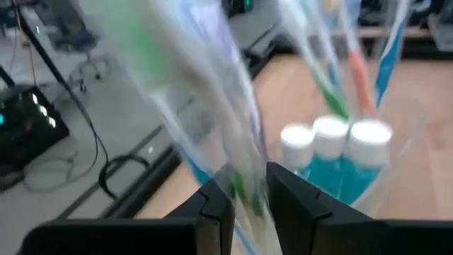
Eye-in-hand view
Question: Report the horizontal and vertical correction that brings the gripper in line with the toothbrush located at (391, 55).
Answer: right by 0.108m and up by 0.050m

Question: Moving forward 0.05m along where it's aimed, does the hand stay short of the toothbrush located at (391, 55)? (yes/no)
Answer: yes

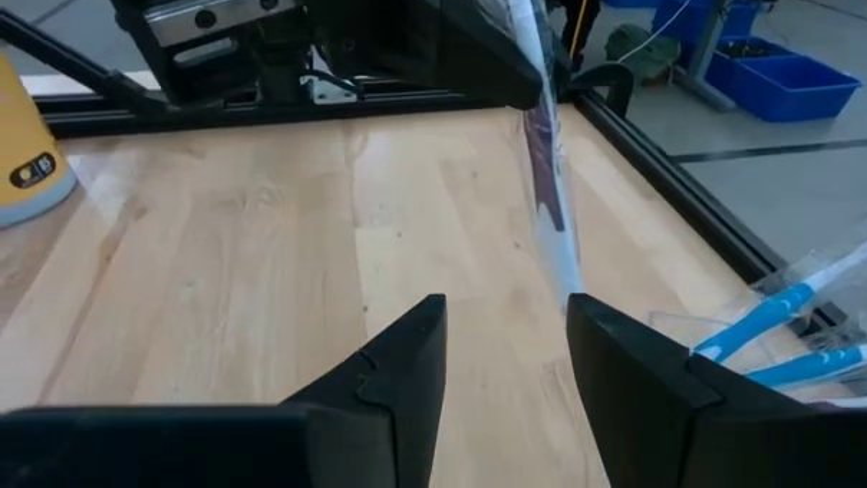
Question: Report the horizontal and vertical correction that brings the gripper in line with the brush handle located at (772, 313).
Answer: right by 0.137m and down by 0.058m

